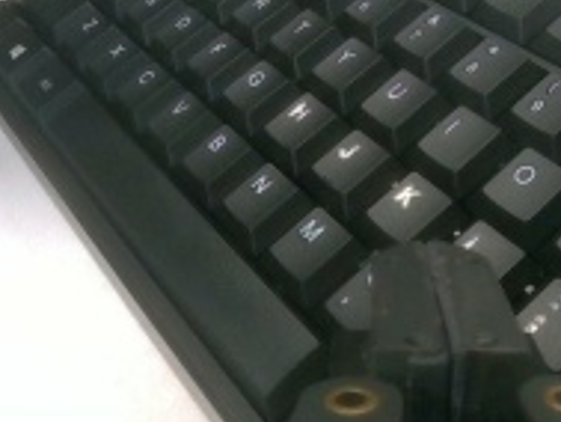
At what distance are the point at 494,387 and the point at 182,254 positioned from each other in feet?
0.291

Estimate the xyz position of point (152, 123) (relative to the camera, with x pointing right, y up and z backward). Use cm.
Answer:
(-3.2, 2.2, -17.4)

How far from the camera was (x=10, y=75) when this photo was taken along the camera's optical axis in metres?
0.211

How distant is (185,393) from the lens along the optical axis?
143mm

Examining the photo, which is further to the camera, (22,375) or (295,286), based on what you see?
(22,375)

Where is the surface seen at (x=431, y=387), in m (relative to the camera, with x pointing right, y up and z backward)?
(0.018, -0.020, -0.072)

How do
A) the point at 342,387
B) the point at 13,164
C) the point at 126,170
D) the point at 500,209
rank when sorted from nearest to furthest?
the point at 342,387 → the point at 500,209 → the point at 126,170 → the point at 13,164

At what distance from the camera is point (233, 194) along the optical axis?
149 mm

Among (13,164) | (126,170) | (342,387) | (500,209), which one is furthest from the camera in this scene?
(13,164)

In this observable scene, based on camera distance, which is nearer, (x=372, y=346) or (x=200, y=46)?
(x=372, y=346)

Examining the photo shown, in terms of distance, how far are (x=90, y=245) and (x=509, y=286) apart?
0.368ft

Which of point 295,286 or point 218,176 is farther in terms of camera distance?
point 218,176

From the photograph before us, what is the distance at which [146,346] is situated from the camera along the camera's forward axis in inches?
6.06

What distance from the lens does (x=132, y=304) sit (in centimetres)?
16.2

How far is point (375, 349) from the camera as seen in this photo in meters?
0.074

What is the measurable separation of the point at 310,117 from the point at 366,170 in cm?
2.3

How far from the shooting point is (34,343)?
0.166 m

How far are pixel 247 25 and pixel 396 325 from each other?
0.408 feet

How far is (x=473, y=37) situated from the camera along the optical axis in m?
0.155

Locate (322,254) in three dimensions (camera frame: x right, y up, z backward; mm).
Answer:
(9, -9, -132)

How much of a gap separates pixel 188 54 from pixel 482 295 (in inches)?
5.10

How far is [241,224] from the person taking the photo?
0.471ft
